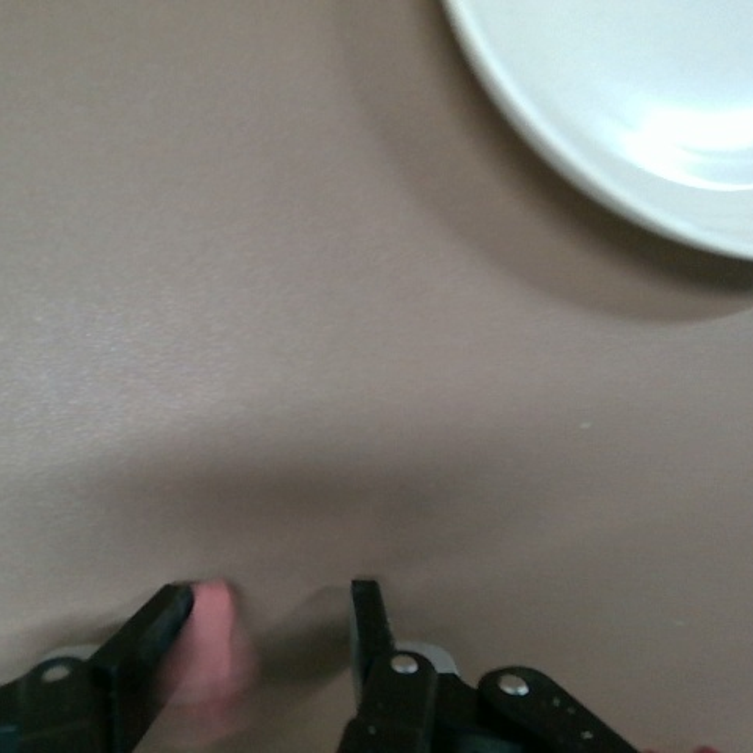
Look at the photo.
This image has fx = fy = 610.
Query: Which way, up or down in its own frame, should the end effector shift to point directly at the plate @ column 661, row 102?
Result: up
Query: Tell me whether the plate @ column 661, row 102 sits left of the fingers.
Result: no
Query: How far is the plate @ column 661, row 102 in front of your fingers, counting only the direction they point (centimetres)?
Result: 3.0 cm
